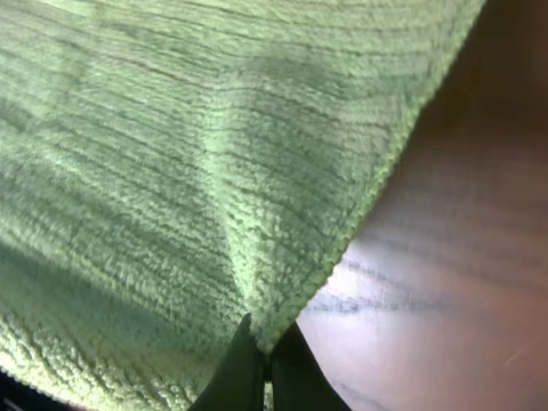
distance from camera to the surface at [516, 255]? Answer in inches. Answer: 4.9 inches
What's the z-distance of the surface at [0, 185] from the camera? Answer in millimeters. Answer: 180 millimeters
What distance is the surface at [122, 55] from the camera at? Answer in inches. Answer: 6.3 inches
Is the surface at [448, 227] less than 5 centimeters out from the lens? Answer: no
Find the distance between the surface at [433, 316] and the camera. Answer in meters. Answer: 0.143 meters
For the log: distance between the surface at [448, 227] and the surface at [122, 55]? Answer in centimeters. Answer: 15.0 centimeters
